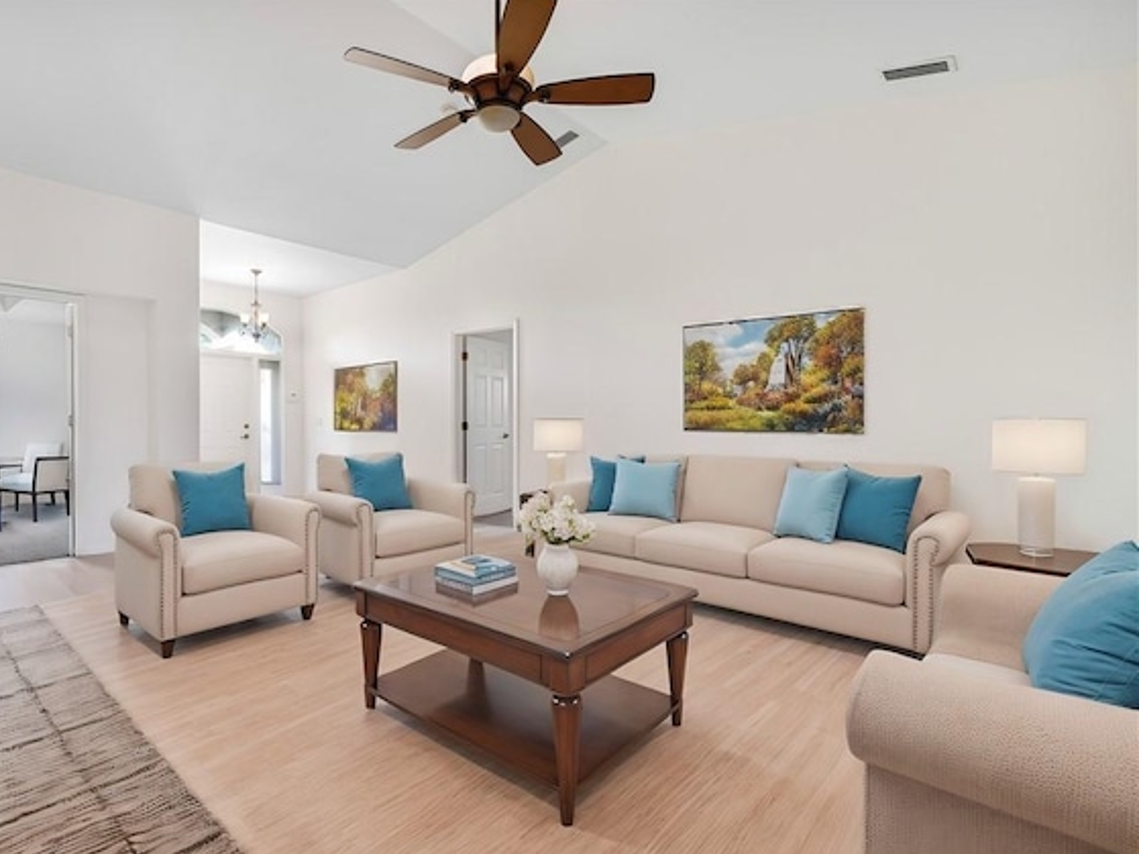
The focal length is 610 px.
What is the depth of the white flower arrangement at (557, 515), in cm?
223.2
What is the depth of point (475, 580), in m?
2.389
